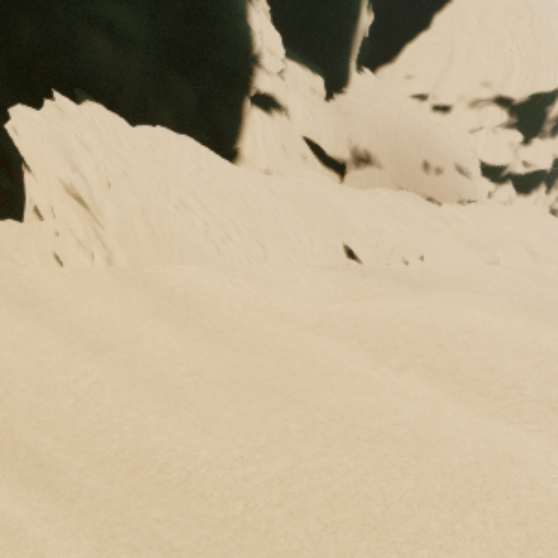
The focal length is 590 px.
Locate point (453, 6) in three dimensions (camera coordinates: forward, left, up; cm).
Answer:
(5081, -1239, 1975)

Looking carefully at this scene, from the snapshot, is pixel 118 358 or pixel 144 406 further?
pixel 118 358

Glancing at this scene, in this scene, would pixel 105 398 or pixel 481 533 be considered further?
pixel 105 398

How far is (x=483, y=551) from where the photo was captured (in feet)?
6.32

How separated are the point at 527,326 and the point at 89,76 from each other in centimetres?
2048

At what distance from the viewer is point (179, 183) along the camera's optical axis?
15.1 m

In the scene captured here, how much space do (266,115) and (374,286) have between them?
28.5 metres

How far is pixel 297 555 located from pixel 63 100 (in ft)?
46.4

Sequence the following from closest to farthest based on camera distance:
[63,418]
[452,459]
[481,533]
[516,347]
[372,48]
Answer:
[481,533] < [452,459] < [63,418] < [516,347] < [372,48]

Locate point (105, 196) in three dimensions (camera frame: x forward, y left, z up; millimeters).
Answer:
(11257, 3354, 1544)

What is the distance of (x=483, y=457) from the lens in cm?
223

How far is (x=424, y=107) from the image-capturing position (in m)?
49.3

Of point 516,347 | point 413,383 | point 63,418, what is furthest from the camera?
point 516,347

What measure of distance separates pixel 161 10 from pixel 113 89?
552cm

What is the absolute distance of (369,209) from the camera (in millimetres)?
24418

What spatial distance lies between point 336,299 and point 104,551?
2148 mm

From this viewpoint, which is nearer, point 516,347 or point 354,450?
point 354,450

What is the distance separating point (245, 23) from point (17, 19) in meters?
12.1

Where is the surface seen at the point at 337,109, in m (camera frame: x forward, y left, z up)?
(40.52, -3.31, 10.30)

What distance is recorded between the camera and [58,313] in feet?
10.3

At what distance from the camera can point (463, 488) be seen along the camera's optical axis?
2.07 meters

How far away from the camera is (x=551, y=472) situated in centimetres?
224

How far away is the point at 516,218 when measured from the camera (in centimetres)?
2817
